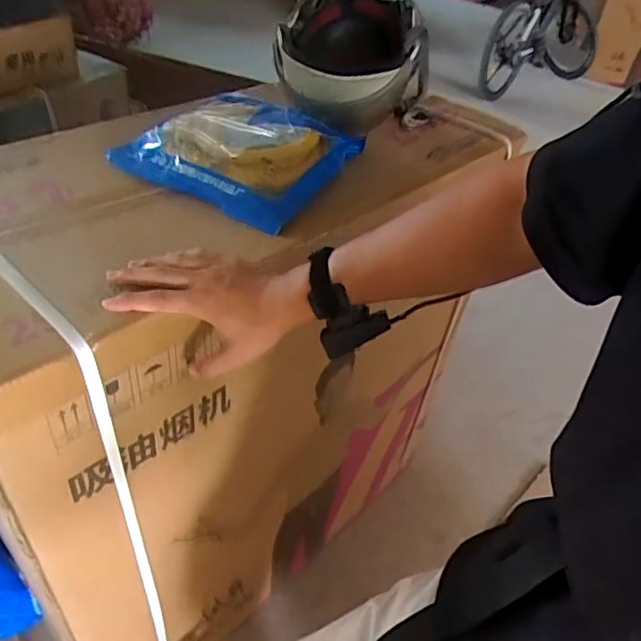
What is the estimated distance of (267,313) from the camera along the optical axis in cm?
54.6

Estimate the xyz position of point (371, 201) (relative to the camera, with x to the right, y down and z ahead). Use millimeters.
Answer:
(70, -161, 763)

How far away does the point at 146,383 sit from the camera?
1.950 ft

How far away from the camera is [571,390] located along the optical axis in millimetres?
1754

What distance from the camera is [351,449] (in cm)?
119.8

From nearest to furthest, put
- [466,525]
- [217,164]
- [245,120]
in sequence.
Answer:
[217,164]
[245,120]
[466,525]

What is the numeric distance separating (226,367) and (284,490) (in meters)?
0.588

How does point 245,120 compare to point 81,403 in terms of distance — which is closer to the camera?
point 81,403

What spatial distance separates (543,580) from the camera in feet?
1.333

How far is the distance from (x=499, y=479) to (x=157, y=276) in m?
1.508

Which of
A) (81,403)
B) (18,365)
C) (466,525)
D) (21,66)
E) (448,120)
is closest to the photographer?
(18,365)

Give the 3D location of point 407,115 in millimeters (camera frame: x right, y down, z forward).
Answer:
(148, -350, 957)

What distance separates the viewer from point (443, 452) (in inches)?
68.45

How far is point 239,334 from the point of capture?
0.551 metres

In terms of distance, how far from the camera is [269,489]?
1019mm

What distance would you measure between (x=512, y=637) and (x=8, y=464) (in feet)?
1.482

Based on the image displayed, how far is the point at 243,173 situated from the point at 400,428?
2.769 ft

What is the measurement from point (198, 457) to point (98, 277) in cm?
30.0

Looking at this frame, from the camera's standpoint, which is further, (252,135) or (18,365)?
(252,135)

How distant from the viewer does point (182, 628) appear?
107.4cm

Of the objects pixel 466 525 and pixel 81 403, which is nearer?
pixel 81 403

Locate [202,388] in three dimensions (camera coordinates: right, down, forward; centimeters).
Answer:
(-14.1, 8.2, 67.3)

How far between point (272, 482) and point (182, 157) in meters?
0.581
